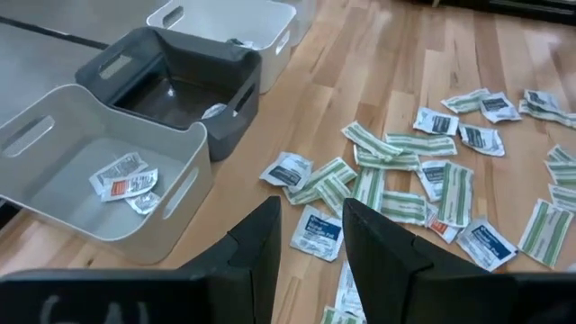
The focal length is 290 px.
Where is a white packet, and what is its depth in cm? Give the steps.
Position in the image: (319, 235)
Opposite edges: (312, 254), (327, 215)
Apparent span = √((327 - 312)² + (254 - 215)²) = 42 px
Actual span ≈ 4.5 cm
Distance = focal length · actual span / apparent span = 290 · 4.5 / 42 = 31.1 cm
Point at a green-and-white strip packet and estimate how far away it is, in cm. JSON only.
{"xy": [549, 223], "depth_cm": 32.0}
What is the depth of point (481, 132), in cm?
40.3
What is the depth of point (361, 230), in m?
0.085
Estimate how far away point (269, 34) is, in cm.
49.7
